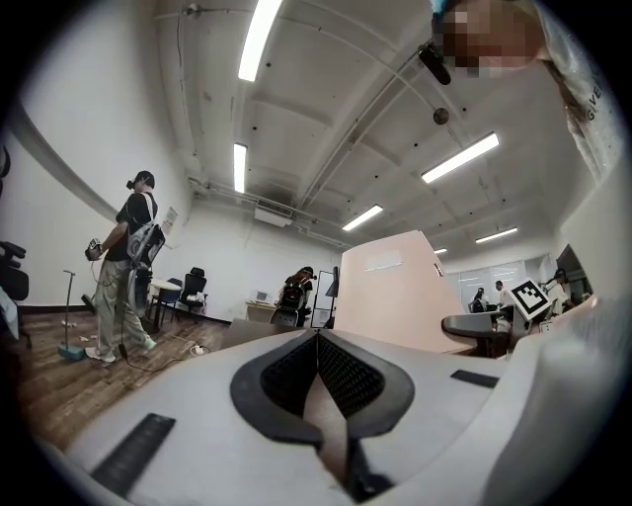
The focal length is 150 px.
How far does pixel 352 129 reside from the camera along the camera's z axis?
183.5 cm

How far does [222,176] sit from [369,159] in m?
3.412

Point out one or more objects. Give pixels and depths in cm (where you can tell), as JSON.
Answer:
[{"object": "person", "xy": [124, 267]}, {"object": "wooden floor", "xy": [59, 379]}, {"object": "folder", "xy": [395, 295], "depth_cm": 28.0}]

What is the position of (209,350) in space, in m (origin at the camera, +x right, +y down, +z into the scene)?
(-1.555, 1.416, 1.689)

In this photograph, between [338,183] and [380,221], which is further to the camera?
[380,221]

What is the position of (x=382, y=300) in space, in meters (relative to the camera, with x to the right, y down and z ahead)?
(0.138, 0.098, 0.288)

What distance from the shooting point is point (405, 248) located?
0.352 metres

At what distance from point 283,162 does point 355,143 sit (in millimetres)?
1499

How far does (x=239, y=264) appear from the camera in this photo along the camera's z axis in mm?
3671

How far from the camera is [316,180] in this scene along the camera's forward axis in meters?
2.980

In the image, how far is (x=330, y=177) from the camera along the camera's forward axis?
115.08 inches

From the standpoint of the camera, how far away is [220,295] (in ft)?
10.860

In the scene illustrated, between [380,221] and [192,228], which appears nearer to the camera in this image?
[192,228]

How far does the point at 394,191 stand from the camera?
3.304m

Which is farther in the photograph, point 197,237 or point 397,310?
point 197,237

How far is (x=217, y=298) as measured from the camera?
10.710 ft

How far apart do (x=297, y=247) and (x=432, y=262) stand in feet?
13.871

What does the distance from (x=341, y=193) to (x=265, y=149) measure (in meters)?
2.070
